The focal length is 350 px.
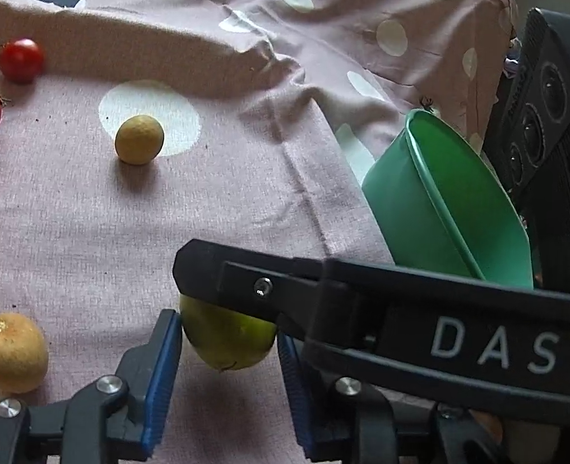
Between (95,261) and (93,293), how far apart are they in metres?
0.015

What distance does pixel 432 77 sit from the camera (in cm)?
53.5

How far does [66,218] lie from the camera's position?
0.424 feet

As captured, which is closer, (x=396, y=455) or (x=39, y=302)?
(x=396, y=455)

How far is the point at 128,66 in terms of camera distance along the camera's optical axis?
0.193 m

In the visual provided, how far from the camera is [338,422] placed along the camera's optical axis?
0.238 ft

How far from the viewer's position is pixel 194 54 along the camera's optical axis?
0.214m

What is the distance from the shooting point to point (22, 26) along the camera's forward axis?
137 millimetres

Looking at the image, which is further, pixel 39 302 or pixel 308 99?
pixel 308 99

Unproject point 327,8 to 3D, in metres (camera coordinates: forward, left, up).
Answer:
(0.454, -0.078, 0.346)

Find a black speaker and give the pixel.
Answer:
[569, 119]

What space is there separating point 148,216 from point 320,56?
1.131 feet

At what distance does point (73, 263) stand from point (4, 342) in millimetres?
52

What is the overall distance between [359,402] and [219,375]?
77 mm

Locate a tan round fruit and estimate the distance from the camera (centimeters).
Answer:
(138,139), 15.3 centimeters

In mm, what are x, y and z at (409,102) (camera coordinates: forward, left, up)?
(523, -215, 213)

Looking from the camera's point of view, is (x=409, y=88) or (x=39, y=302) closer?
(x=39, y=302)

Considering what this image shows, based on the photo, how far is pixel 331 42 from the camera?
0.450 metres

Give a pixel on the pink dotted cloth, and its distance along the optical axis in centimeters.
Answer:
[120,249], 13.9 centimeters

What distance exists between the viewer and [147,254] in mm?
146
